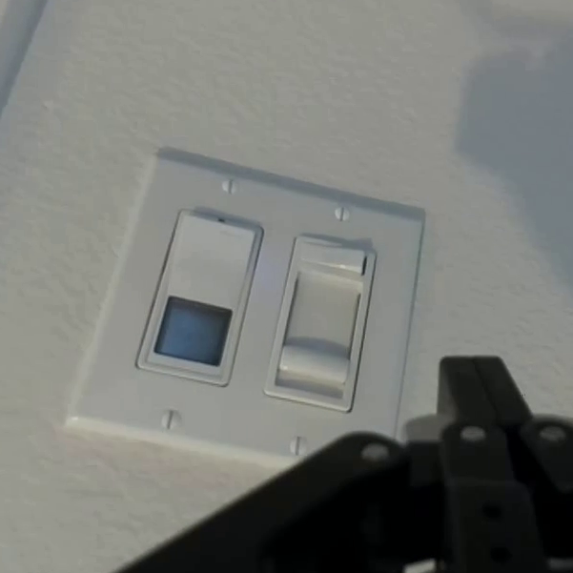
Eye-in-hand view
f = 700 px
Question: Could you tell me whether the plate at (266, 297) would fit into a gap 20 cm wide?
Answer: Yes.

